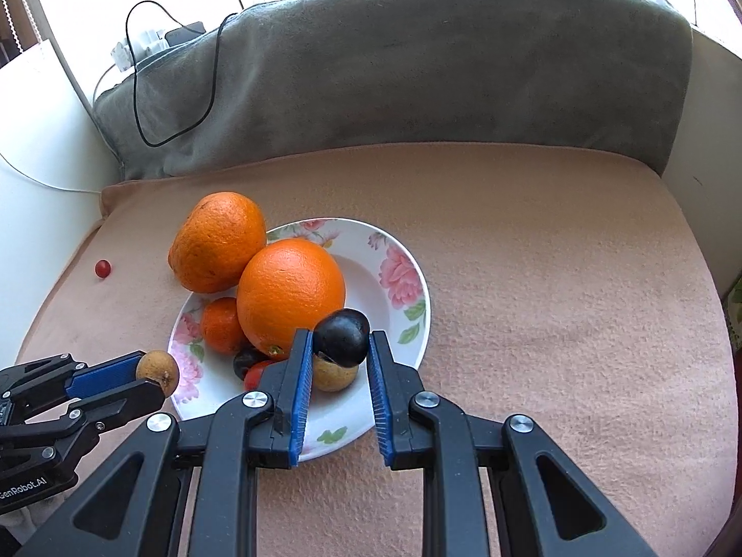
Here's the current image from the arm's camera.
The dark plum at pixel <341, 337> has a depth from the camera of 0.112 m.
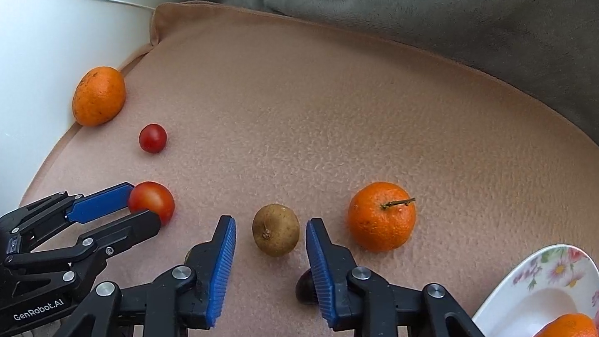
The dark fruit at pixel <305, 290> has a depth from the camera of 0.115 m.
